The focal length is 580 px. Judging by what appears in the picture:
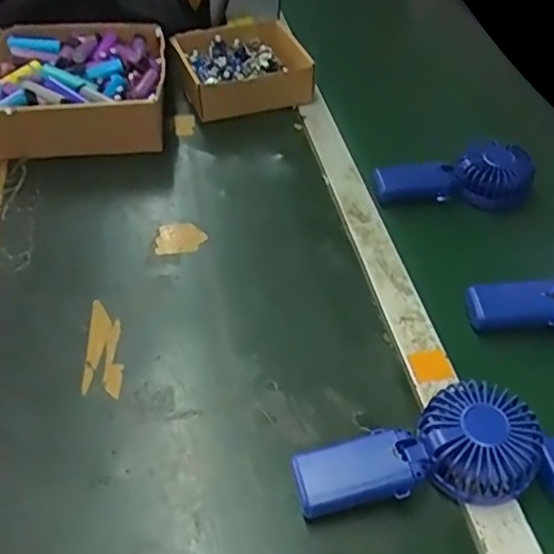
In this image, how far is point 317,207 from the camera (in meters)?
0.64

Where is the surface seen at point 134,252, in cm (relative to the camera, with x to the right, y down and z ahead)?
(-14.0, -2.4, 57.4)

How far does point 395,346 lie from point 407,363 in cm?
2.0

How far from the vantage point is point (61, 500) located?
0.42 meters

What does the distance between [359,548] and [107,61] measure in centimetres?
59.9

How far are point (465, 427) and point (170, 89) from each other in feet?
1.75

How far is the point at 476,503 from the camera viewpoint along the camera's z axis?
1.373ft

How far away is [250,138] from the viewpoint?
0.73m

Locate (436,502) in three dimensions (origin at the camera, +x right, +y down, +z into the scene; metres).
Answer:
(0.118, 0.166, 0.431)

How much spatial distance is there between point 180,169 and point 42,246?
0.19m

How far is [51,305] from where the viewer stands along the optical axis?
0.53 metres

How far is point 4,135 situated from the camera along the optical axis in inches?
24.33

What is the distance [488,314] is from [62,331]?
383 millimetres

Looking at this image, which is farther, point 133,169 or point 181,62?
point 181,62

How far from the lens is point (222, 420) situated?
18.56 inches

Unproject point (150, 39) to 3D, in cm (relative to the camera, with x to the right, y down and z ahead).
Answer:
(-16.5, -31.0, 76.2)

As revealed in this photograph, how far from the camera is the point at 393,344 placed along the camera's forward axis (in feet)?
1.70

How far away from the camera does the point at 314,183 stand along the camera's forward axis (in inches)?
26.16

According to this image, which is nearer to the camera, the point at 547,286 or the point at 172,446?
the point at 172,446

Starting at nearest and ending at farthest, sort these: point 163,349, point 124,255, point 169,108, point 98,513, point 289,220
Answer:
point 98,513
point 163,349
point 124,255
point 289,220
point 169,108

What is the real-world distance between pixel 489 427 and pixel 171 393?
0.811ft

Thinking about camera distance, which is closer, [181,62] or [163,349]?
[163,349]

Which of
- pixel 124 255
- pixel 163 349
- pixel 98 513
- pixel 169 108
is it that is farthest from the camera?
pixel 169 108
